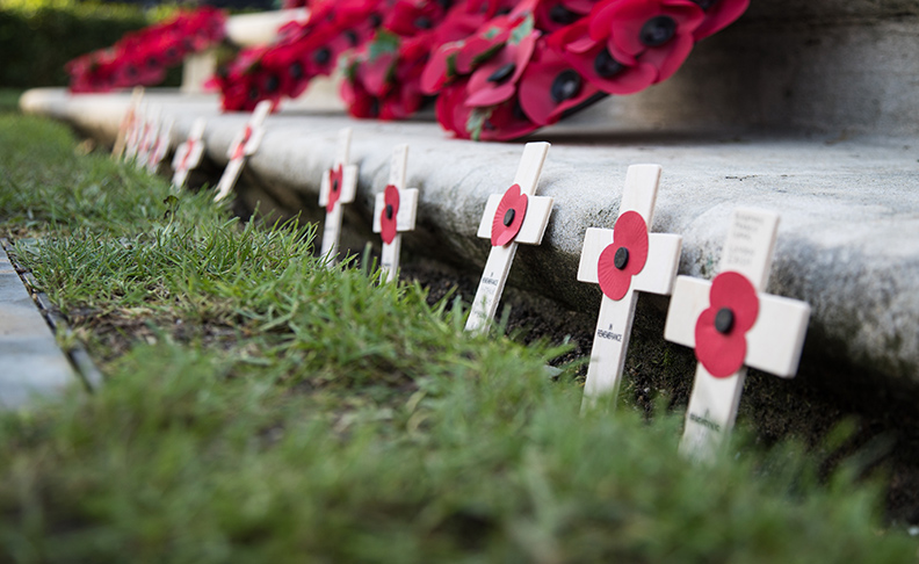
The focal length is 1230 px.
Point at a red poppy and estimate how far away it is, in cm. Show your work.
Location: (601, 60)
Edge pixels: (550, 35), (648, 86)
Size in pixels = √((648 - 550)² + (86 - 35)²) = 110 px
True size ≈ 8.7 cm
Depth = focal length · true size / size in pixels = 1230 · 8.7 / 110 = 97.3 cm
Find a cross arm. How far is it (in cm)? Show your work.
Location: (760, 338)
Edge pixels: (670, 304), (803, 342)
Size in pixels = √((803 - 670)² + (342 - 304)²) = 138 px
True size ≈ 6.5 cm
Depth = focal length · true size / size in pixels = 1230 · 6.5 / 138 = 57.9 cm
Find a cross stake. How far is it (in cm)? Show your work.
Location: (733, 330)
Edge pixels: (703, 460), (761, 211)
Size in pixels = √((761 - 703)² + (460 - 211)²) = 256 px
True size ≈ 12.4 cm
Depth = focal length · true size / size in pixels = 1230 · 12.4 / 256 = 59.6 cm
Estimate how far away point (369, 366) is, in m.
0.62
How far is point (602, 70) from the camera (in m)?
0.96
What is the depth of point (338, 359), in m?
0.63
